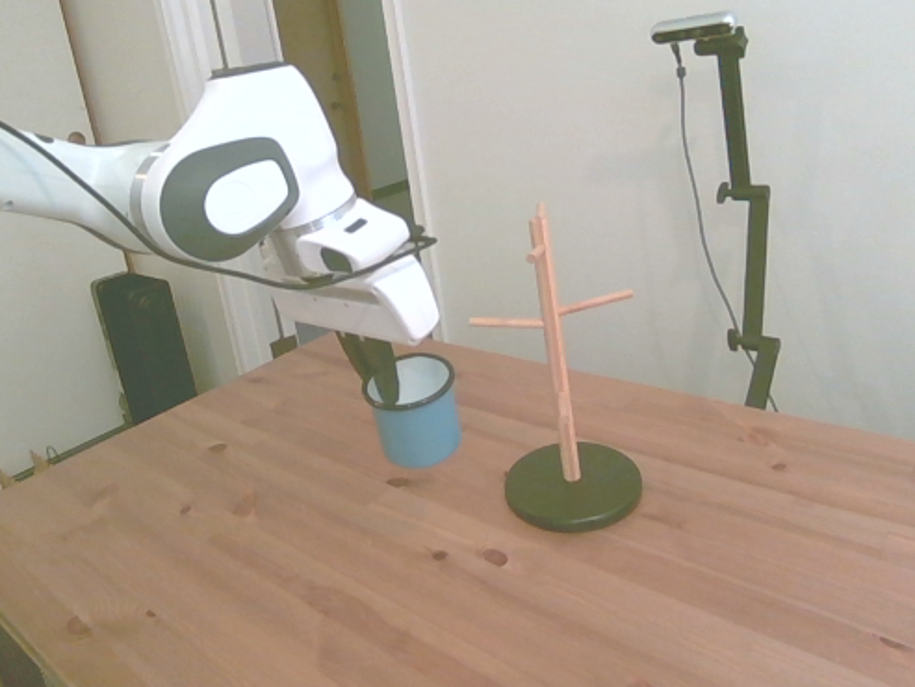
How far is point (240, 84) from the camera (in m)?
0.57
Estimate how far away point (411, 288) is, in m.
0.62
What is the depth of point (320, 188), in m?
0.62
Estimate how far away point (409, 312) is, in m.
0.62
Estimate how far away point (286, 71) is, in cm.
59.3
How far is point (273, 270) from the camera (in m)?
0.71
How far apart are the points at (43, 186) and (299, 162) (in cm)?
19.1
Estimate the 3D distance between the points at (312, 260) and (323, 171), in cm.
7.6
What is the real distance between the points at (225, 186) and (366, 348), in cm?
22.9
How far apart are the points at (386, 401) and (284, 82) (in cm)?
32.4
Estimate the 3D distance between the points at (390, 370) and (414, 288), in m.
0.13
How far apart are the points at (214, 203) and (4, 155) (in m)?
0.16
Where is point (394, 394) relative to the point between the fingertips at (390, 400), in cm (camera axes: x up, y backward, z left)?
0.8, 1.0, -0.5
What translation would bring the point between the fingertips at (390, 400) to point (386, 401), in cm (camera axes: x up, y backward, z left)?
0.2, 1.7, 0.2
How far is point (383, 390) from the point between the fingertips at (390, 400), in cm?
2.9
